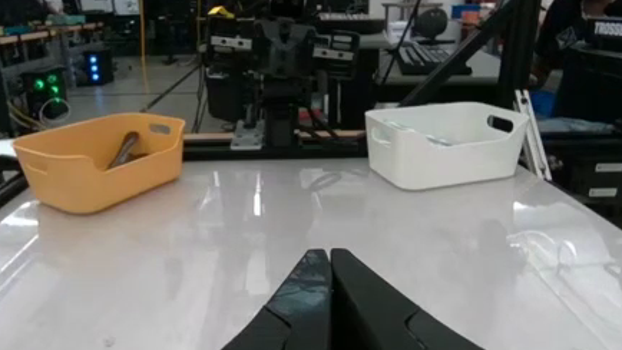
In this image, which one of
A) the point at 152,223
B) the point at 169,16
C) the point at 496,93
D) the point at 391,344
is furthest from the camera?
the point at 169,16

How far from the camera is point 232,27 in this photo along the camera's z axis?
554mm

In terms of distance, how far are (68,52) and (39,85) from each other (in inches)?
19.32

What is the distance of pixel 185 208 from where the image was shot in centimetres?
58.2

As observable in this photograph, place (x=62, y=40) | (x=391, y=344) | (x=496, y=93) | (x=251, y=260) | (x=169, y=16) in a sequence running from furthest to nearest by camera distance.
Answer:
(x=169, y=16) > (x=62, y=40) > (x=496, y=93) > (x=251, y=260) > (x=391, y=344)

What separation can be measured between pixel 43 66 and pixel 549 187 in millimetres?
3316

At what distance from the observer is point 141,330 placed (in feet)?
1.198

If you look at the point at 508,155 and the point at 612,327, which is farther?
the point at 508,155

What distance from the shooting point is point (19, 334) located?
35.9 cm

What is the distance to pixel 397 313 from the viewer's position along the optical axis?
2.87 inches

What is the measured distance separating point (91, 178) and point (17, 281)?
0.500 feet

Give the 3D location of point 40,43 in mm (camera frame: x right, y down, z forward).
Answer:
(-1900, -923, 3165)

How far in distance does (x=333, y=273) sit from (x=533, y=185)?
0.636 m

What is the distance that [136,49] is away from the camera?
387.8 centimetres

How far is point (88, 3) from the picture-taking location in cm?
370.1

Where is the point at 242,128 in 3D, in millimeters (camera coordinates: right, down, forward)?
(-122, -82, 825)

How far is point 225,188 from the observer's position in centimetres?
64.2

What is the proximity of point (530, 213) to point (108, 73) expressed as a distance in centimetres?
369.3

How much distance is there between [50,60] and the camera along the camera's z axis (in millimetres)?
3115

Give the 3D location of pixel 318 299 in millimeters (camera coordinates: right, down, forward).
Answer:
(1, 21, 78)

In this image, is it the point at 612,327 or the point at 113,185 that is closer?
the point at 612,327

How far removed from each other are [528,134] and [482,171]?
0.105 m

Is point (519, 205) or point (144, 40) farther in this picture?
point (144, 40)
